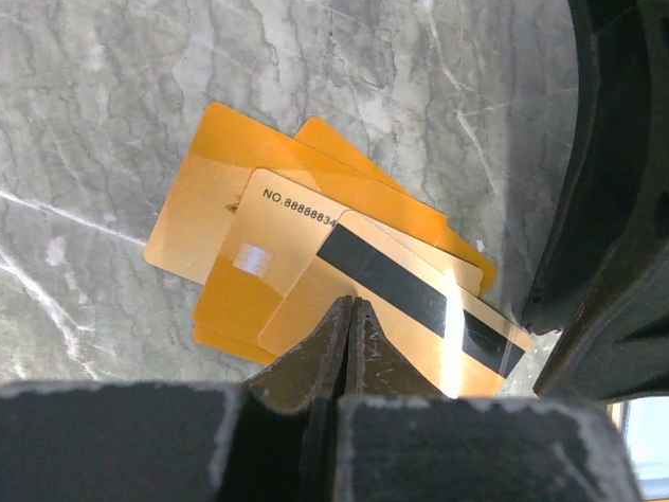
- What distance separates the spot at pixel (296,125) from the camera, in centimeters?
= 14.6
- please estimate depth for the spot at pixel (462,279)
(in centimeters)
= 15.9
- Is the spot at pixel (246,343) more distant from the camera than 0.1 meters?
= yes
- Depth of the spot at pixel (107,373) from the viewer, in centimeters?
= 15.2
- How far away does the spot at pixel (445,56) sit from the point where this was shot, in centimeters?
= 14.8
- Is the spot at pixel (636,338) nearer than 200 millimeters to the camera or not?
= yes
